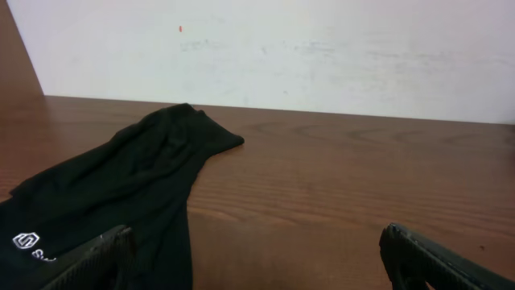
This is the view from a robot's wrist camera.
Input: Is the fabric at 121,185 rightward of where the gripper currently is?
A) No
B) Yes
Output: A
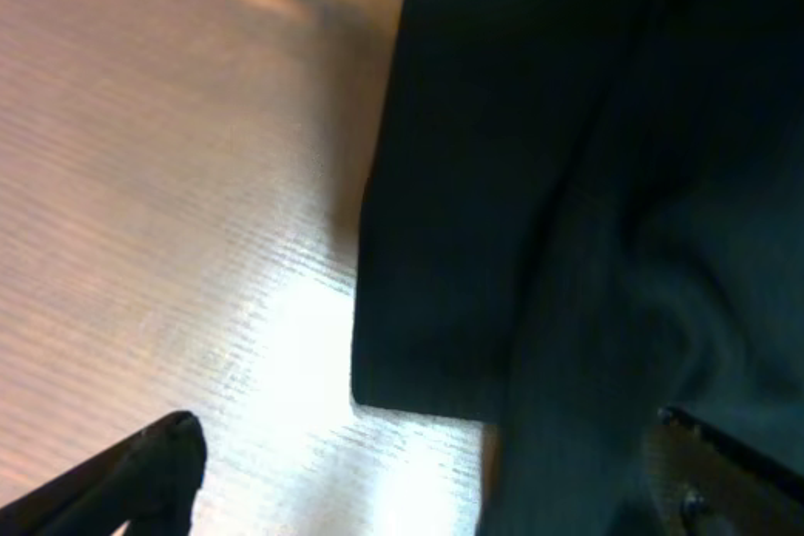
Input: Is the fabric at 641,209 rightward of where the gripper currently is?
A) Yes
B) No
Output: A
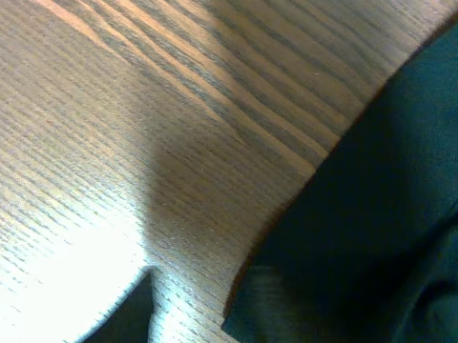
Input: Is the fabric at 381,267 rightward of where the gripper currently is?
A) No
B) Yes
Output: B
